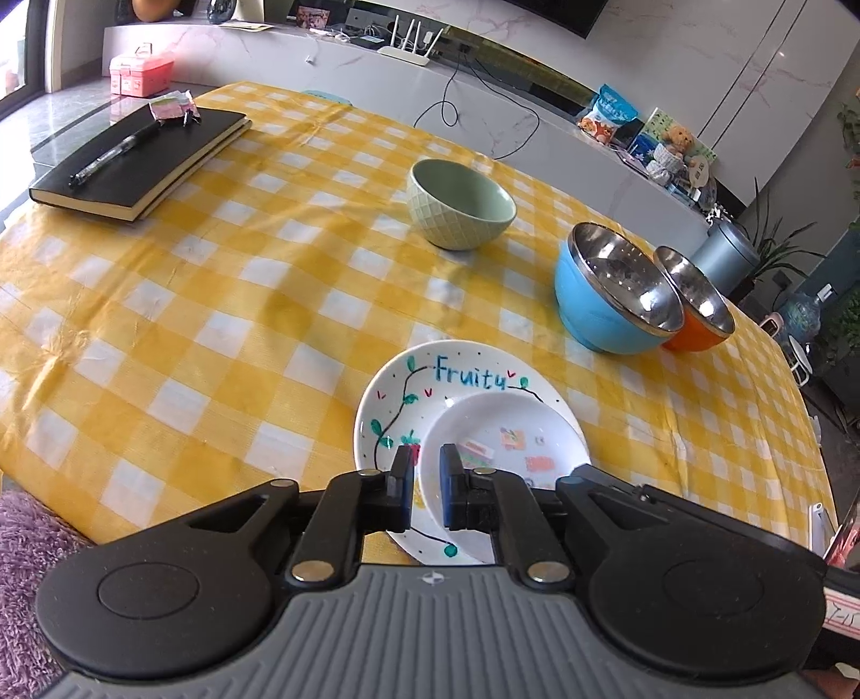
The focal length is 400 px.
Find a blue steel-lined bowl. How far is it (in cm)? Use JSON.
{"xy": [619, 304], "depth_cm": 26.9}
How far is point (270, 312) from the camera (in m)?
0.240
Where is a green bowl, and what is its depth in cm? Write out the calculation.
Location: (467, 222)
Endpoints: (406, 183), (503, 231)
Size in the image = √((503 − 406)² + (231 − 183)²) = 108 px
Real size ≈ 8.7 cm
Distance from the camera = focal length × real size / size in the image = 400 × 8.7 / 108 = 32.2 cm
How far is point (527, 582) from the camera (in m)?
0.057
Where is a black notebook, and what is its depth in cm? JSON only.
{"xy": [133, 183], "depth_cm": 23.3}
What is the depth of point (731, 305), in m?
0.603
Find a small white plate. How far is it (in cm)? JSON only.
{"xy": [428, 377], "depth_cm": 23.6}
